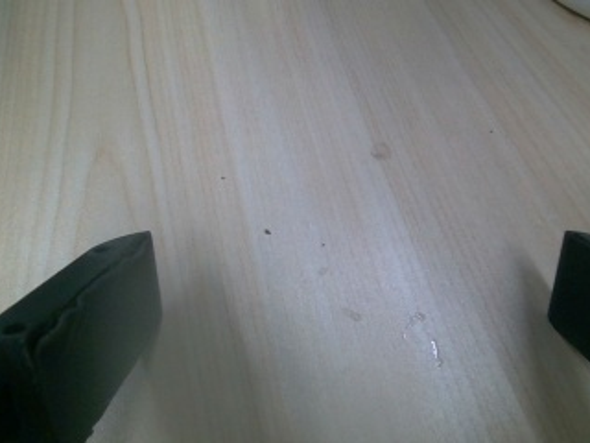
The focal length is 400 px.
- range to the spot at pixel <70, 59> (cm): 14
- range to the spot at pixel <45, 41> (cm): 15
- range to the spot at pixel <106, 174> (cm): 12
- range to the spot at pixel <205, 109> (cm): 13
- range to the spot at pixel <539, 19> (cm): 14
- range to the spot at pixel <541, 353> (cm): 9
